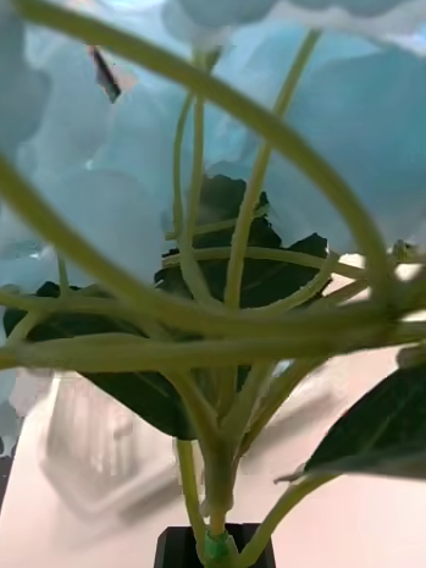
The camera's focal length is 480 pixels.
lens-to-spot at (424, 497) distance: 40.9 centimetres.
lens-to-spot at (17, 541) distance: 63.3 centimetres.
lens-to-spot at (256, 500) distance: 49.5 centimetres.
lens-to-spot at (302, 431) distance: 54.3 centimetres.
